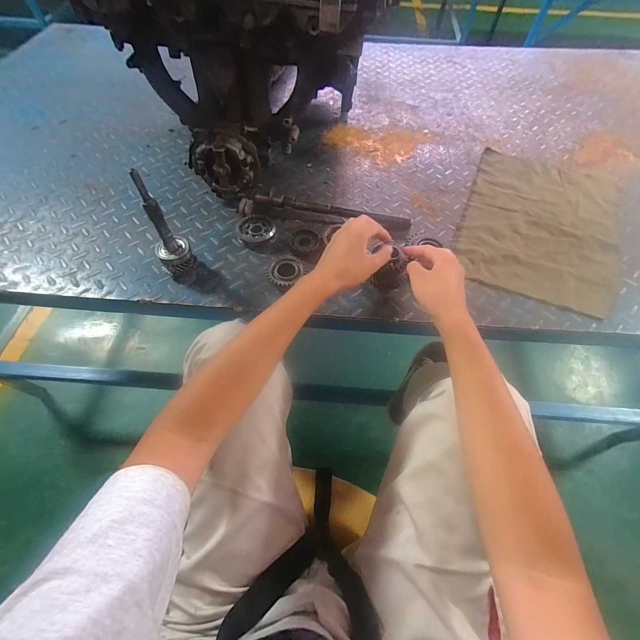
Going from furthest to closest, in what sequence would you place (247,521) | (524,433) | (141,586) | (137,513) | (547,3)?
1. (547,3)
2. (247,521)
3. (524,433)
4. (137,513)
5. (141,586)

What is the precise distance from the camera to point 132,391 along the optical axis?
113.4cm

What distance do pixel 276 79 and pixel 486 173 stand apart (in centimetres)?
64.2

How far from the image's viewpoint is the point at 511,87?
2.821 feet

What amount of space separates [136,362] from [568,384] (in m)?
1.705

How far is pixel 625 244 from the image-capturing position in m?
0.559

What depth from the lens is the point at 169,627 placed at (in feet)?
1.188

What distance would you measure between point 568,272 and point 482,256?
0.467 feet

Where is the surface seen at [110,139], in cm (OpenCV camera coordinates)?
(-52.1, -44.9, 76.1)

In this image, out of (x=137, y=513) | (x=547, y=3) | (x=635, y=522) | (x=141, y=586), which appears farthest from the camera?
(x=547, y=3)

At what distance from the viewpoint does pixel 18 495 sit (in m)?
0.998

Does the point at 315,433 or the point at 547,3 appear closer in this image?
the point at 315,433

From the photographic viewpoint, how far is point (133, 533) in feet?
0.716

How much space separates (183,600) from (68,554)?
228 millimetres

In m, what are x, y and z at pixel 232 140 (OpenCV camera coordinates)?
(-0.151, -0.308, 0.526)

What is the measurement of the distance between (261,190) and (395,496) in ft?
1.918

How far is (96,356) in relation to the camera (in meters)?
1.327

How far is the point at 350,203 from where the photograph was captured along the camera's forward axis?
63.2 centimetres

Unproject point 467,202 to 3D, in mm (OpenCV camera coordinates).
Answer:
(301, -239, 625)

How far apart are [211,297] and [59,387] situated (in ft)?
3.980

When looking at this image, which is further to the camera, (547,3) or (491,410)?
(547,3)

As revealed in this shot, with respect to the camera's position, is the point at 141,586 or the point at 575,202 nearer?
the point at 141,586

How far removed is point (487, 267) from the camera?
536mm
